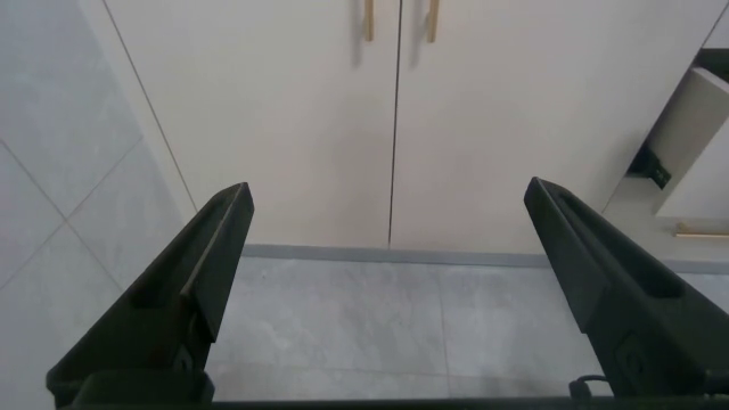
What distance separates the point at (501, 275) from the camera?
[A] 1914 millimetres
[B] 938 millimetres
[B] 938 millimetres
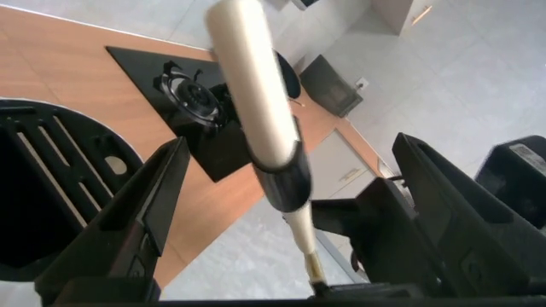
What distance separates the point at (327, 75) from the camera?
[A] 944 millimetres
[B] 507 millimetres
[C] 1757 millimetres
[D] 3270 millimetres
[C] 1757 millimetres
